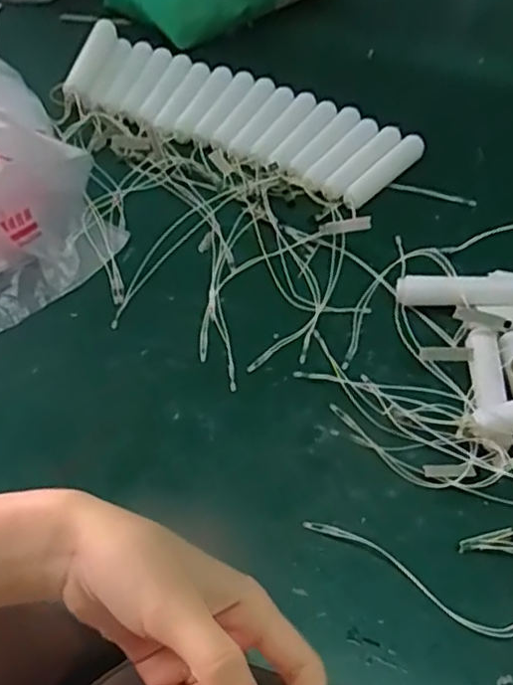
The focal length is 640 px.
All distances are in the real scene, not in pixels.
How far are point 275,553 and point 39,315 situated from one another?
0.236 meters

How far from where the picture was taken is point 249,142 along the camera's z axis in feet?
1.896

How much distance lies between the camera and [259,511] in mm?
363

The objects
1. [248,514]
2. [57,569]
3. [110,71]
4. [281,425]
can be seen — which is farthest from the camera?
[110,71]

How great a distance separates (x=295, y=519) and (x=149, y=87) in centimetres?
42.2

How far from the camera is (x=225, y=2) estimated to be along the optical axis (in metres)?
0.665

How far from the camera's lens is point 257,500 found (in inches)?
14.45

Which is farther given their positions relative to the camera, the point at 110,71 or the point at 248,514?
the point at 110,71

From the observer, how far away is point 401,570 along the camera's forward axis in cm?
34.0

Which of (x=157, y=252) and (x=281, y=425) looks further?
(x=157, y=252)

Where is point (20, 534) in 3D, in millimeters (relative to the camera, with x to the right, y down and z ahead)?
(-102, 82, 258)

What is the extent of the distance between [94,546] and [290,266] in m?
0.302

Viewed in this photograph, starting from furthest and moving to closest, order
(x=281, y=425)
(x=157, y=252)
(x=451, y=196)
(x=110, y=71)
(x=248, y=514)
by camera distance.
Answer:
(x=110, y=71)
(x=451, y=196)
(x=157, y=252)
(x=281, y=425)
(x=248, y=514)

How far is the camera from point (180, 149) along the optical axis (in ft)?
1.908

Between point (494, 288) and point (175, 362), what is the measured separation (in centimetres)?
21.9

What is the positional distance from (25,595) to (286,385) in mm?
222

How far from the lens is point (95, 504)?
10.25 inches

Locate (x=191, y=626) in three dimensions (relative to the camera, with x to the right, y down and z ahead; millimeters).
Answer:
(-23, 102, 211)

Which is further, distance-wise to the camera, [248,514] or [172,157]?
[172,157]

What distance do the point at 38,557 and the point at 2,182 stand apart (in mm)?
288

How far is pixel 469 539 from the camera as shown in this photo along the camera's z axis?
353 mm

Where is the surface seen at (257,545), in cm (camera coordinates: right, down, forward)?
(0.1, 11.7, 34.9)

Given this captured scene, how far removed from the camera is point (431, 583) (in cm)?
33.7
